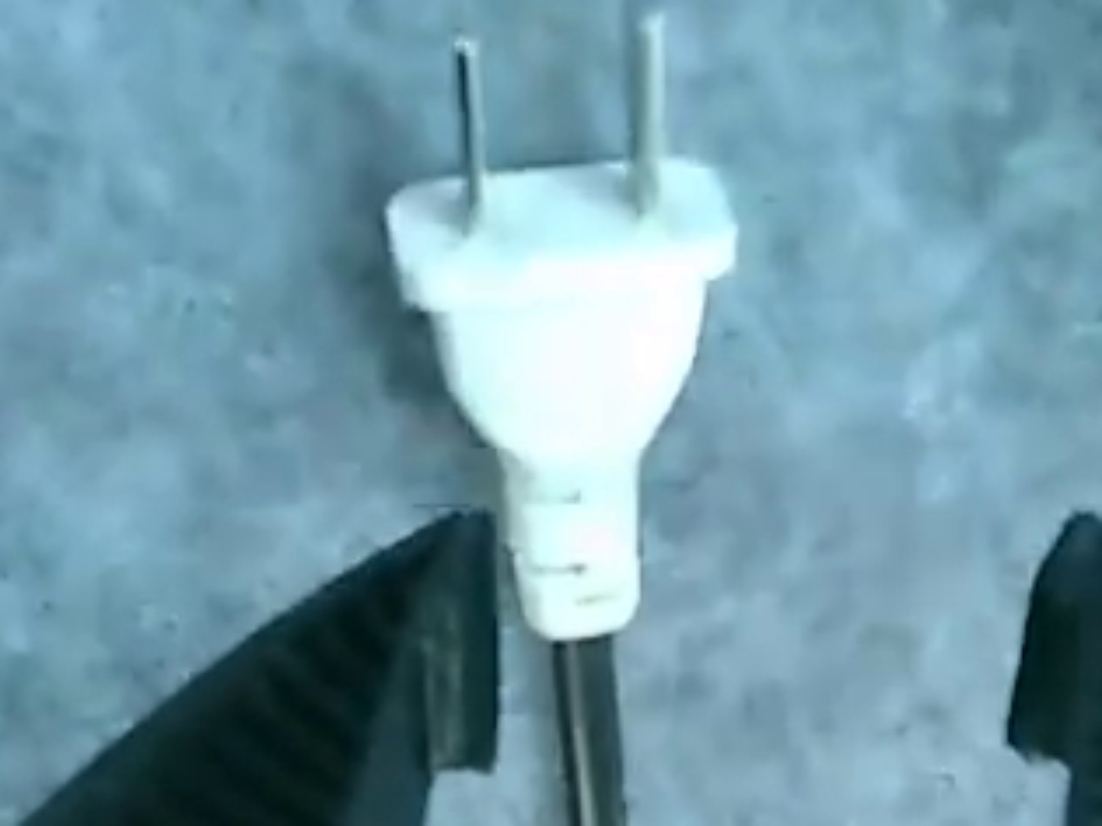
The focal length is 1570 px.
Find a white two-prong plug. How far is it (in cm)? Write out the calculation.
Pixel: (561, 278)
Opposite edges: (446, 370), (732, 265)
Size in pixels = √((732 − 446)² + (370 − 265)²) = 305 px
True size ≈ 2.2 cm
Distance from the camera = focal length × true size ÷ size in pixels = 1570 × 2.2 ÷ 305 = 11.3 cm
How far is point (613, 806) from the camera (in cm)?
13.4
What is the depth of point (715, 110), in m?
0.12
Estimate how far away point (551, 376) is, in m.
0.11
